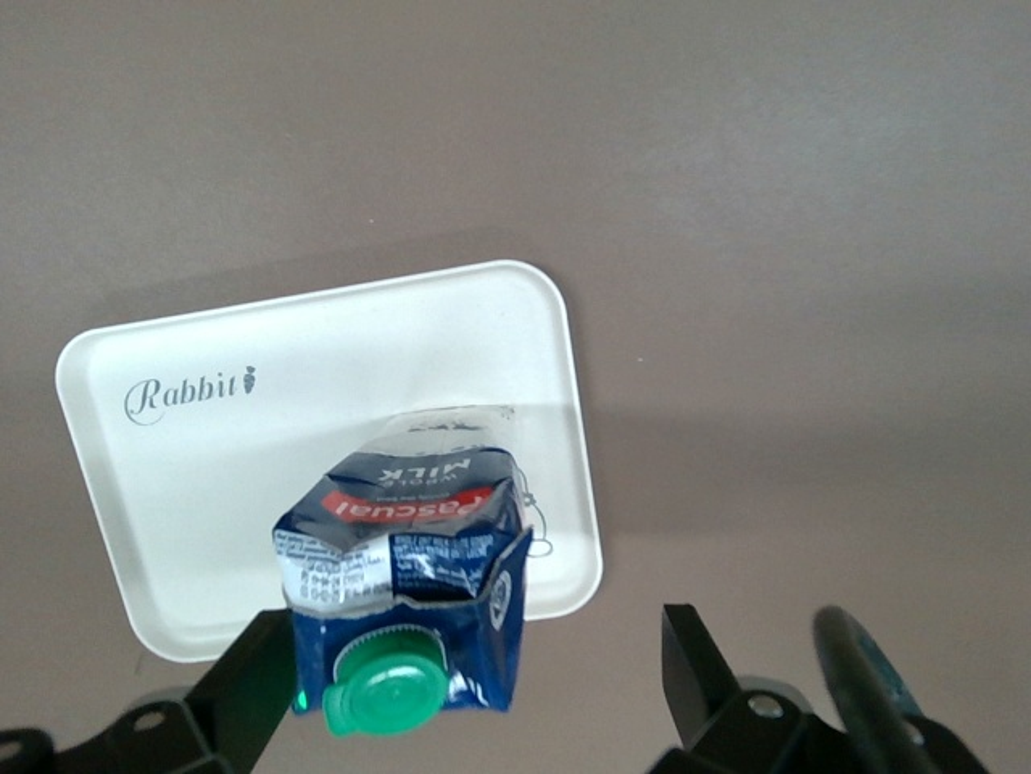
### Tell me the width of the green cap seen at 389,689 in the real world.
Something like 30 millimeters.

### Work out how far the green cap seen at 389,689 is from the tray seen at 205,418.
About 265 millimeters.

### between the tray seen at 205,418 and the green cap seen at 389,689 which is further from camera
The tray is the more distant one.

